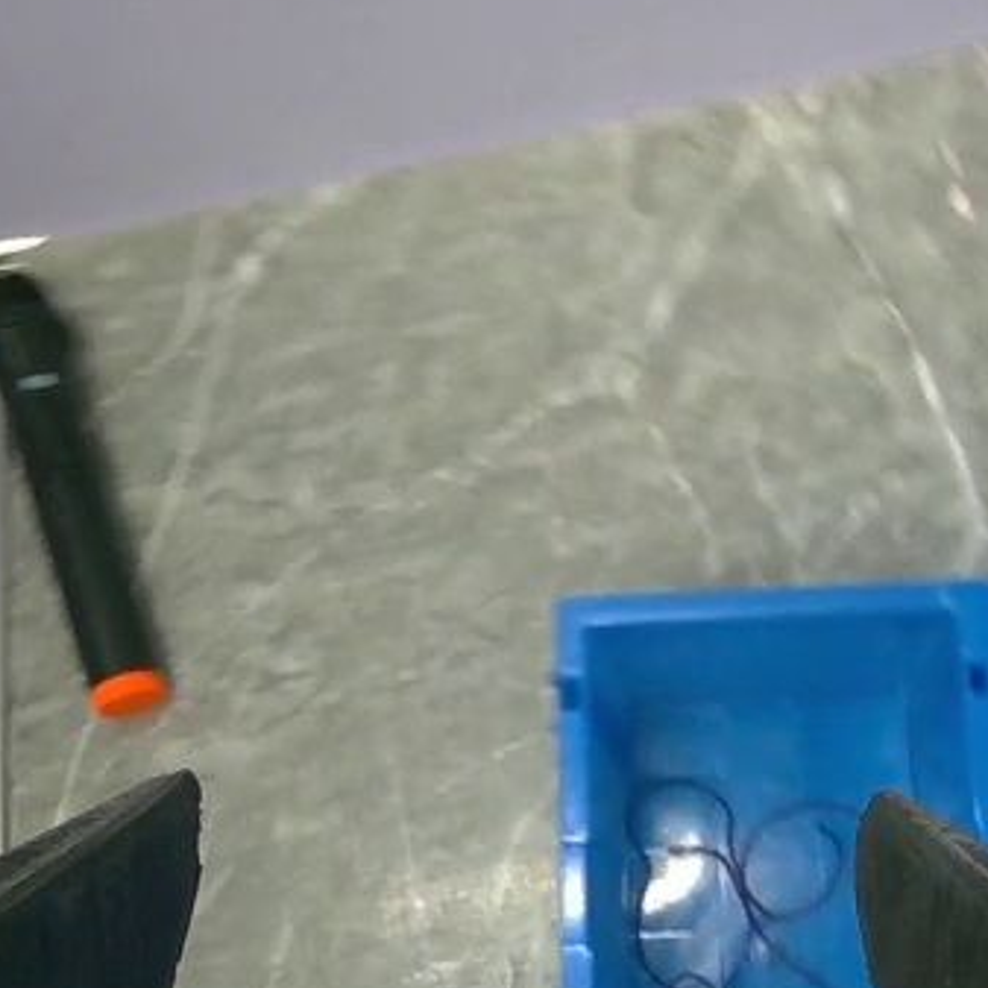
How far away does the blue bin at pixel (734, 722) sit from the point where this was shot? In cm, please. Return JSON.
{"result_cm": 50.8}
How far should you strafe to line up with the blue bin at pixel (734, 722)? In cm, please. Return JSON. Use signs: + is right.
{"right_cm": 7.5}
